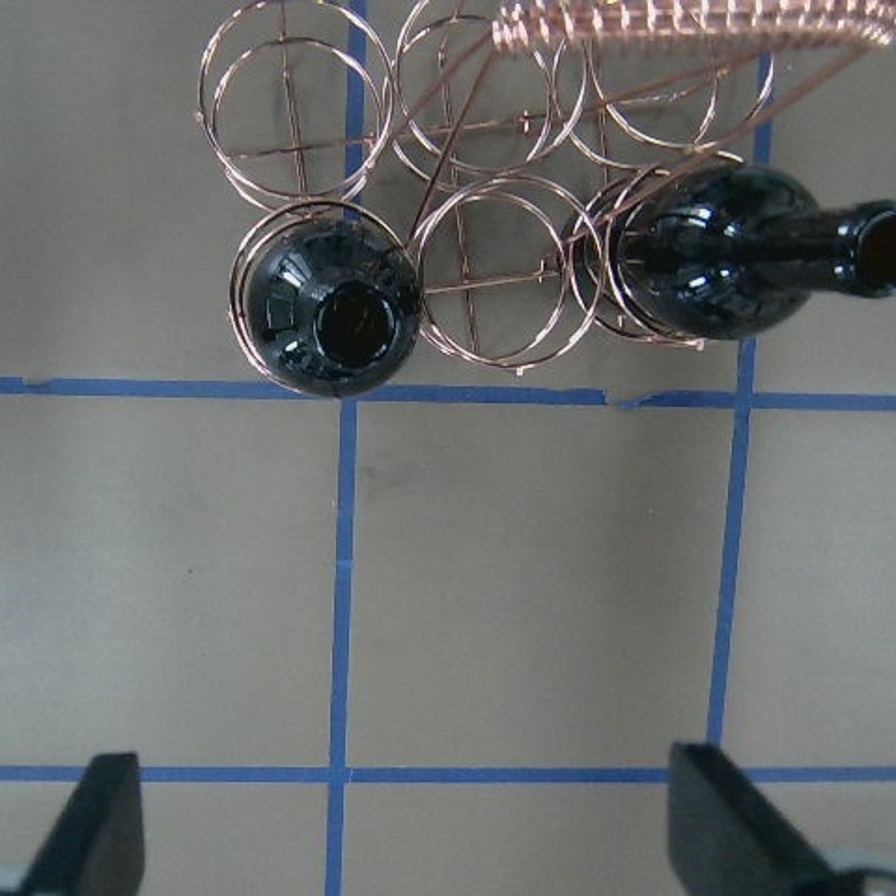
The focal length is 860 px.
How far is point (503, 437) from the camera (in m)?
0.512
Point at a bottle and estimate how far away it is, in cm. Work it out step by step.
Pixel: (723, 252)
Opposite edges: (745, 165), (789, 314)
Size in the image = √((789 - 745)² + (314 - 165)²) = 155 px
True size ≈ 6.1 cm
Depth = focal length × true size / size in the image = 860 × 6.1 / 155 = 33.8 cm
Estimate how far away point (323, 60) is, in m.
0.480
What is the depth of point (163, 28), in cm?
47.5
